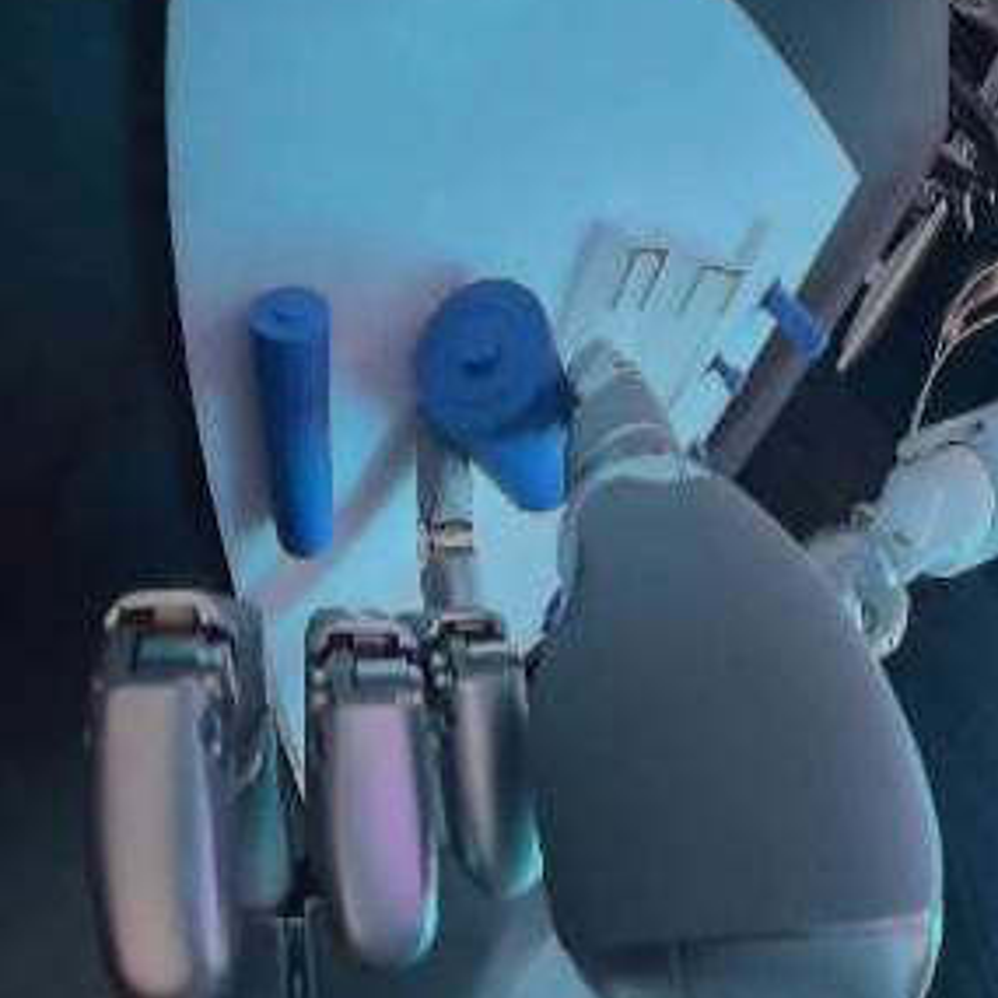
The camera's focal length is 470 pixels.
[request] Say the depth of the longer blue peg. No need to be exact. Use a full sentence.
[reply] Looking through the camera, the longer blue peg is about 0.08 m away.
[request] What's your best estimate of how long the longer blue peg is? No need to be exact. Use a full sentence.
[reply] The longest side of the longer blue peg is approximately 0.05 m.
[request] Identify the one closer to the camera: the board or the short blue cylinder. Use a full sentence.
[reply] Out of the board and the short blue cylinder, closest to the camera is the board.
